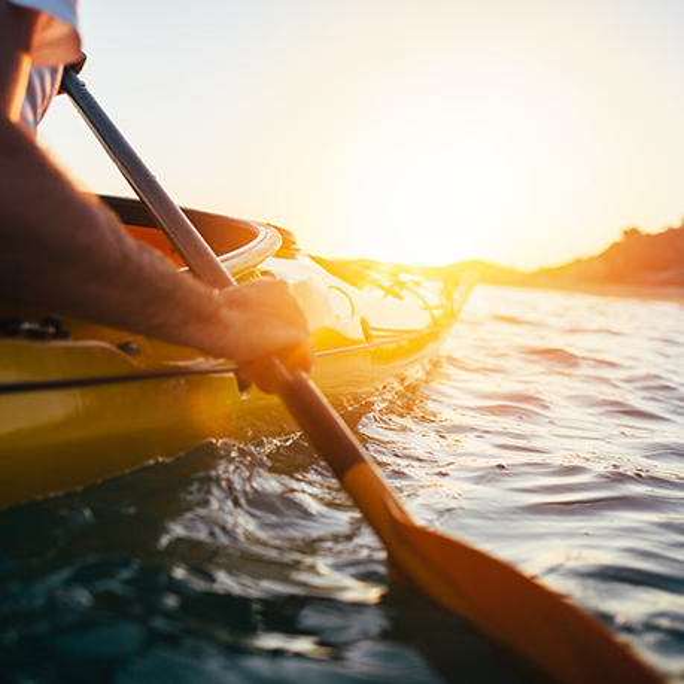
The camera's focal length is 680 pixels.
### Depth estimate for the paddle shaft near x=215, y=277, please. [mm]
Close to 678 mm.

